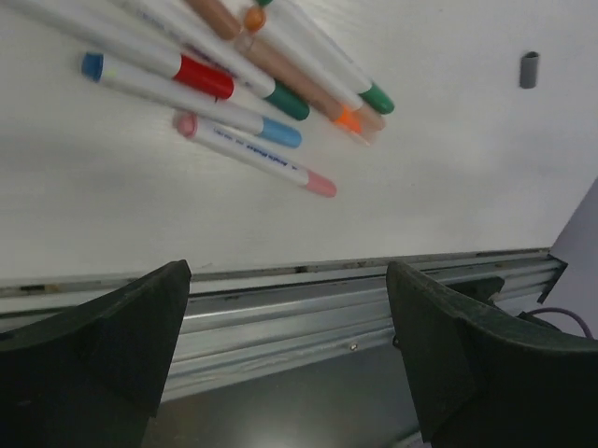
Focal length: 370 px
pixel (297, 171) rearward offset from pixel (483, 420): 7.0 inches
camera depth of pixel (64, 104): 6.6 inches
depth reading for pixel (517, 94): 13.5 inches
more distant of pixel (430, 368) / pixel (249, 91): pixel (249, 91)
depth of pixel (357, 138): 10.5 inches
